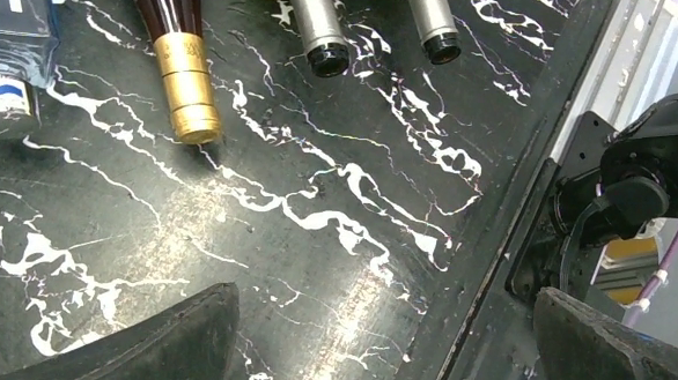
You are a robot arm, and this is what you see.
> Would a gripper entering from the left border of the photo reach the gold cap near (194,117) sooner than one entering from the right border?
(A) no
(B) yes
(B)
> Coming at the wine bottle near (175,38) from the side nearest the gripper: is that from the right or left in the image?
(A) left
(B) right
(B)
